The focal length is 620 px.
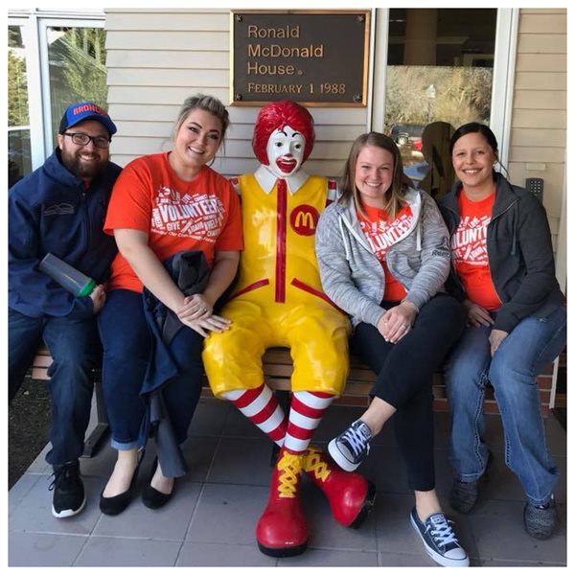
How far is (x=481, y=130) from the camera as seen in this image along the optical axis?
2693 mm

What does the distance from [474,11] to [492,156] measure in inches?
42.0

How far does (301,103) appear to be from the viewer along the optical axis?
11.0ft

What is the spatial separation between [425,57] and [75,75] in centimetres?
210

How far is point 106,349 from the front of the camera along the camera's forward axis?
2570mm

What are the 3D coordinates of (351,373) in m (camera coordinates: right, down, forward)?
(0.27, 0.37, 2.63)

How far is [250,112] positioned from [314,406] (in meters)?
1.73

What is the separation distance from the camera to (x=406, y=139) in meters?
3.44

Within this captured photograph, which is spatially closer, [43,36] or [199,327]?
[199,327]

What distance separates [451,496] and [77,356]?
1.69 meters

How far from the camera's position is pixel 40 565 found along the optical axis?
2.29 metres

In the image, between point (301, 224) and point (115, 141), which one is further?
point (115, 141)

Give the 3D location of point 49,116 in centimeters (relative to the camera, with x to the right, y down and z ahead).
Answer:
(-146, -105, 379)

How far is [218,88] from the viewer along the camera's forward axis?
3381mm

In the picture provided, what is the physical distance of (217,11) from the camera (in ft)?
10.8

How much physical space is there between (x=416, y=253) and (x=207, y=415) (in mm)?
1577

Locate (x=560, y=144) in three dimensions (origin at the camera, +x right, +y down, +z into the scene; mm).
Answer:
(1464, -770, 3320)

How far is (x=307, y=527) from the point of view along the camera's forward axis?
7.98 feet

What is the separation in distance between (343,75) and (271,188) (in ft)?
2.73

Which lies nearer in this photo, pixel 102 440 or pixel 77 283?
pixel 77 283

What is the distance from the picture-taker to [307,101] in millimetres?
3348
